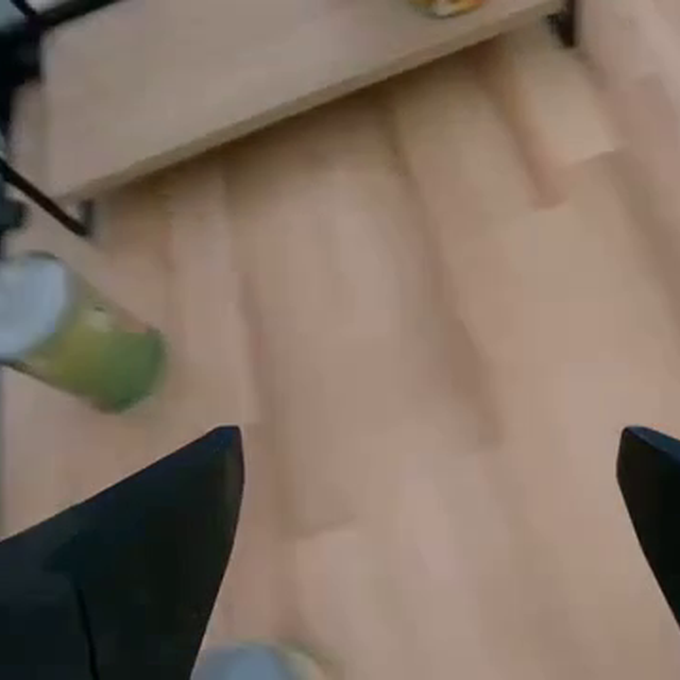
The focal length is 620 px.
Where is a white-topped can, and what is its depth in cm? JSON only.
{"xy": [67, 339], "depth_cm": 34.3}
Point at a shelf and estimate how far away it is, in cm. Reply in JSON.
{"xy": [255, 76], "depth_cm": 44.6}
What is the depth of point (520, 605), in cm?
30.9
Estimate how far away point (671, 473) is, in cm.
9.1
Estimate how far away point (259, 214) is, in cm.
45.2
